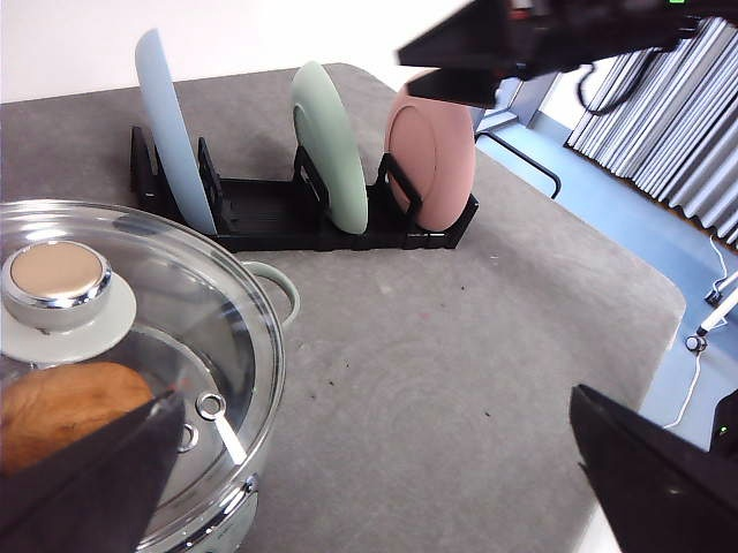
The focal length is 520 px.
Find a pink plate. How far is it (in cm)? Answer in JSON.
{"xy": [429, 137], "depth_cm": 61.3}
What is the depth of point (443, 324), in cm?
61.8
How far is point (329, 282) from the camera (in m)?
0.60
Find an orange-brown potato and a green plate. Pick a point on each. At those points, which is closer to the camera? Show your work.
Orange-brown potato: pixel (54, 406), depth ≈ 30.1 cm
Green plate: pixel (324, 131), depth ≈ 53.6 cm
Compare the depths: 30.1 < 53.6
Closer to the camera: orange-brown potato
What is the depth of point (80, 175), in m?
0.60
